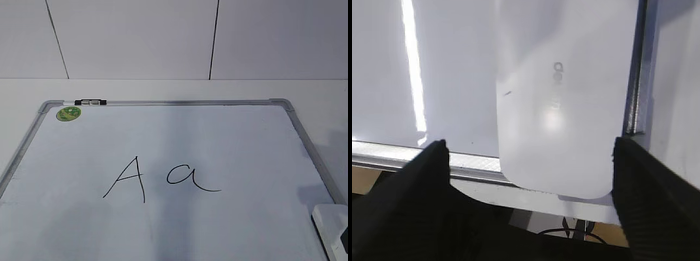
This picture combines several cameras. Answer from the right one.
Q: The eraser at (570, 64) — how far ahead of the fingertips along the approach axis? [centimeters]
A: About 3.1 cm.
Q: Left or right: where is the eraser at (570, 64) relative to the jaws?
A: Right.
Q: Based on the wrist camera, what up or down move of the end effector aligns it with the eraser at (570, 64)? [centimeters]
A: 2.6 cm up.
